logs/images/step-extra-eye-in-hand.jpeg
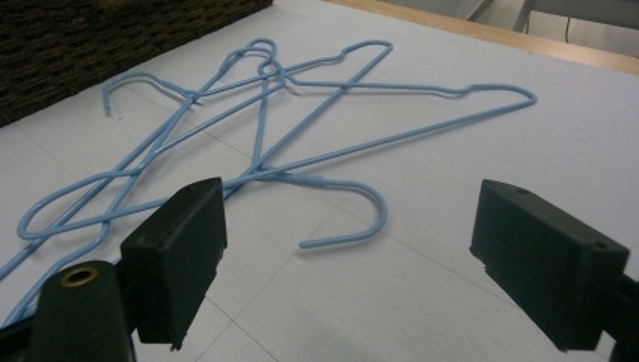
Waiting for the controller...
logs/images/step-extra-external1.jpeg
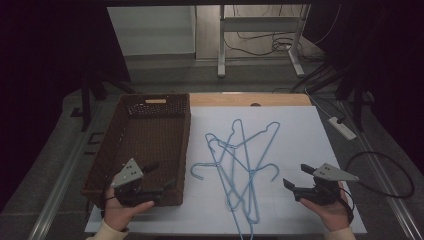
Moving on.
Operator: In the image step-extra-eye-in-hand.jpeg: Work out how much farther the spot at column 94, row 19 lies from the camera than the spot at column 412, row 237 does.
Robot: Approximately 10.3 centimeters.
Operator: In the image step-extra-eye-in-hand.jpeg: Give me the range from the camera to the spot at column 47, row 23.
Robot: Approximately 27.6 centimeters.
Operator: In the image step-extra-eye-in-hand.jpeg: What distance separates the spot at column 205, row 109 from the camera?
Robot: Approximately 29.5 centimeters.
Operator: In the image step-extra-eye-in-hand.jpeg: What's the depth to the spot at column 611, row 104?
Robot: Approximately 28.5 centimeters.
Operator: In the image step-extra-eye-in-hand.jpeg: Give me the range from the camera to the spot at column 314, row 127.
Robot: Approximately 27.3 centimeters.
